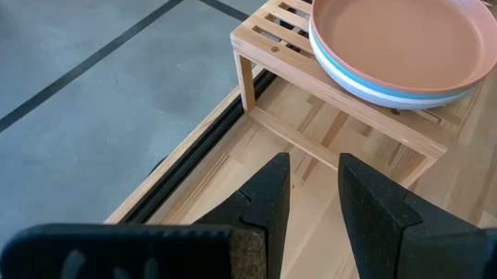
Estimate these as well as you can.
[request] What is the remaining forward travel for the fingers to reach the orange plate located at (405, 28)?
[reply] That'd be 0.236 meters.
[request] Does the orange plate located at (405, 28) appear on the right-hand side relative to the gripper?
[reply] yes
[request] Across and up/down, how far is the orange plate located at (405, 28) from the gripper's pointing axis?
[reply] Move the gripper 0.111 meters to the right and 0.033 meters up.
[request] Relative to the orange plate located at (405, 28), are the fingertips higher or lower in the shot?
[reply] The fingertips are lower in the shot.
